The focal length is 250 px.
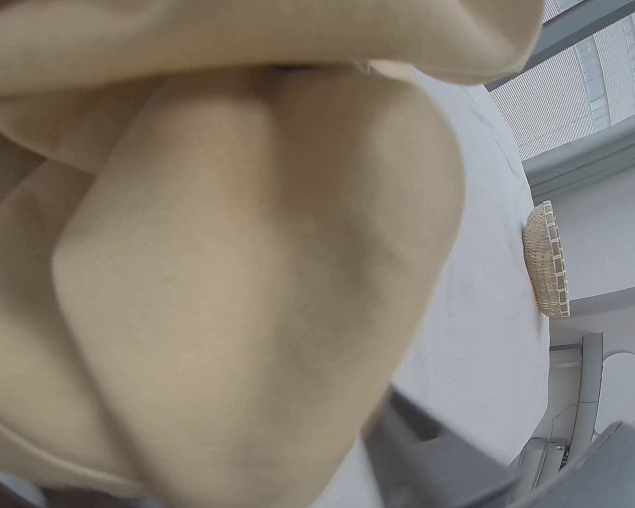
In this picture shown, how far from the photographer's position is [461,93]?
43.5 centimetres

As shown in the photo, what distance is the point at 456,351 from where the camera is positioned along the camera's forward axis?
0.674 feet

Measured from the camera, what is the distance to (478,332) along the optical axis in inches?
9.61

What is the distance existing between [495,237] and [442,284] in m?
0.209

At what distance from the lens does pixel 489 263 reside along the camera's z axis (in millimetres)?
295

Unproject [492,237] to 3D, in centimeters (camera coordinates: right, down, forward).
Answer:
(24.7, -1.9, 32.2)

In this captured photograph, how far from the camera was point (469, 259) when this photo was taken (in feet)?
0.821

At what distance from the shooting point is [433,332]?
0.598 feet

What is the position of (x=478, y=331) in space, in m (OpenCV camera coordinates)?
(0.173, 0.082, 0.244)

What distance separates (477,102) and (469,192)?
45.5 centimetres

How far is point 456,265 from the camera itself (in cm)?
22.6

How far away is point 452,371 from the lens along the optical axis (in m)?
0.197

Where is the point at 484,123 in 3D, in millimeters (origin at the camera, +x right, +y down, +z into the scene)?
(415, -299, 507)

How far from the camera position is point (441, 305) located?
19.6 cm
